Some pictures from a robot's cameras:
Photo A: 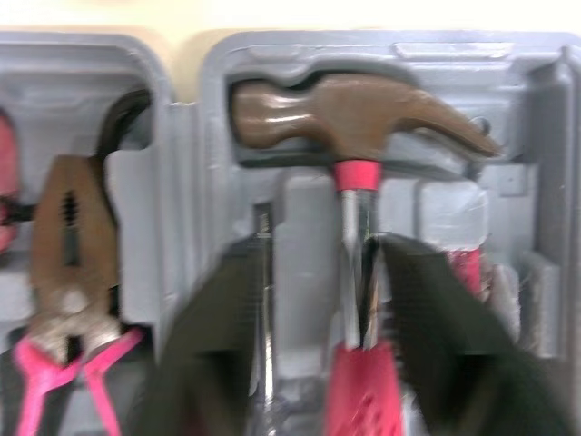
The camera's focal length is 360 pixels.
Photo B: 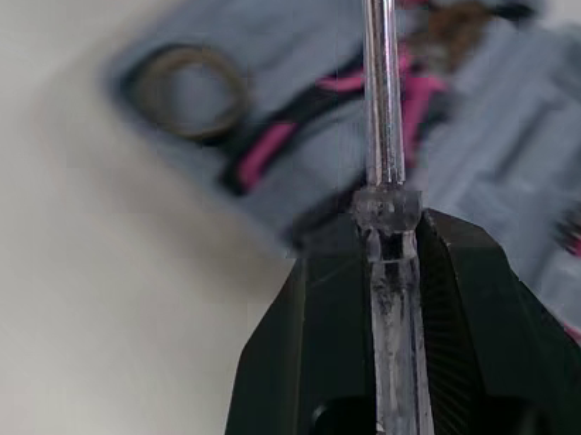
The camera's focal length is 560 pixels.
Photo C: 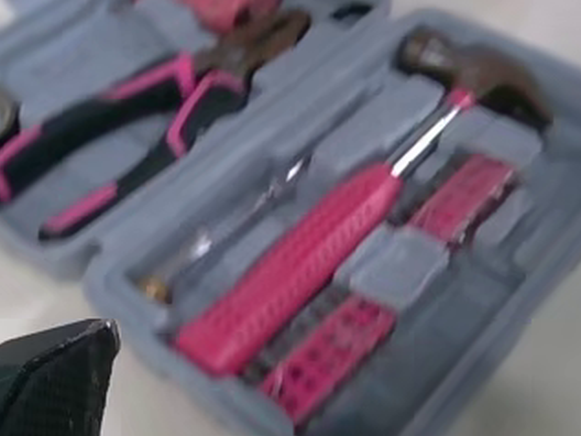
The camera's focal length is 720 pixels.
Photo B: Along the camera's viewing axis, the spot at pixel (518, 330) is 0.063m out.
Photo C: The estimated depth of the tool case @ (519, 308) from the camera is 0.221m.
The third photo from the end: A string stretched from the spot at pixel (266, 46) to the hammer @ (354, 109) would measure 0.032m.
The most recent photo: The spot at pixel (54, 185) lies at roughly 0.271m from the camera.
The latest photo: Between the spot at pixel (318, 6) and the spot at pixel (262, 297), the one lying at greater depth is the spot at pixel (318, 6).
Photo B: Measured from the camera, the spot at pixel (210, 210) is 0.218m away.
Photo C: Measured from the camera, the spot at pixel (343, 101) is 0.289m away.
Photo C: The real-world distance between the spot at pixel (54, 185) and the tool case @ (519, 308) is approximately 0.171m.
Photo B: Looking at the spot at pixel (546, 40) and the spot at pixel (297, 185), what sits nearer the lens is the spot at pixel (297, 185).
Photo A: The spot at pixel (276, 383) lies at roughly 0.114m from the camera.
